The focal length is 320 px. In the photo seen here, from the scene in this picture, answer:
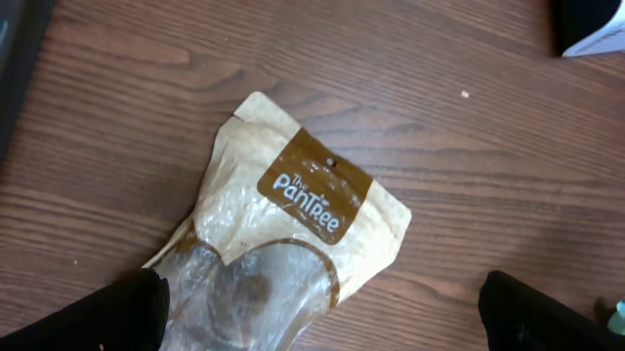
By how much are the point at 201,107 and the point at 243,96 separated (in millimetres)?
31

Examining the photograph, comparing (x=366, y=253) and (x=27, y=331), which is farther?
(x=366, y=253)

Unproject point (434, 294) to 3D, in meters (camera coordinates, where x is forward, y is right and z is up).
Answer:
(0.261, 0.099, -0.098)

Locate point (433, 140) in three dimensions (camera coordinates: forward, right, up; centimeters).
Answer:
(25.7, 9.7, 2.9)

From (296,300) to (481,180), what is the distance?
0.179m

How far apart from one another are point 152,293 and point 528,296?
9.7 centimetres

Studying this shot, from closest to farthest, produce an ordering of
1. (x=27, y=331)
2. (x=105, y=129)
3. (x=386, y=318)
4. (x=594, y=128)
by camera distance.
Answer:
(x=27, y=331), (x=105, y=129), (x=386, y=318), (x=594, y=128)

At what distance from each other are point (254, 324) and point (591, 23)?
1.056 feet

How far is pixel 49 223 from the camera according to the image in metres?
0.216

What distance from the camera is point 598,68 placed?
278 millimetres

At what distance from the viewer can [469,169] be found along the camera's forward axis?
262mm

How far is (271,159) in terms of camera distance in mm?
213

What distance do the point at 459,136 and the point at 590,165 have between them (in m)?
0.130

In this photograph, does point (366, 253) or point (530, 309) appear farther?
point (366, 253)

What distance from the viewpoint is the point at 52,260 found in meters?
0.217

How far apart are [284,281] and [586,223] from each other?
0.898 feet

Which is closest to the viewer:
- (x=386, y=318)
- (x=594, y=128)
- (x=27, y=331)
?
(x=27, y=331)

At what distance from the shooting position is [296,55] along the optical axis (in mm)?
239

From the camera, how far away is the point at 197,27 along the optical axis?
22.8 centimetres

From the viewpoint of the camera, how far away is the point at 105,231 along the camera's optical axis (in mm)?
222

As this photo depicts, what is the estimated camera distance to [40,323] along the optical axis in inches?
2.43

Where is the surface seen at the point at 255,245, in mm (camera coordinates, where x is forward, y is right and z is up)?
(205, -38, -45)

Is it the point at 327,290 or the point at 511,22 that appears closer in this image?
the point at 327,290
